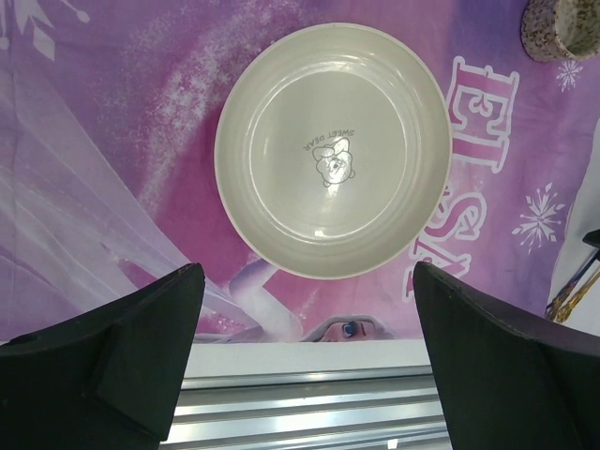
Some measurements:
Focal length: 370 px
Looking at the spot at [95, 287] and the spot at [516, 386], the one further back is the spot at [95, 287].
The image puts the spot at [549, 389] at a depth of 6.5 cm.
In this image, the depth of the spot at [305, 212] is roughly 31.3 cm.
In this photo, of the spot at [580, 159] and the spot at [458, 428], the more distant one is the spot at [580, 159].
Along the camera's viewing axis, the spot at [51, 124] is 24.6 cm out.
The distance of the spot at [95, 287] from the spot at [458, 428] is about 27.1 cm.
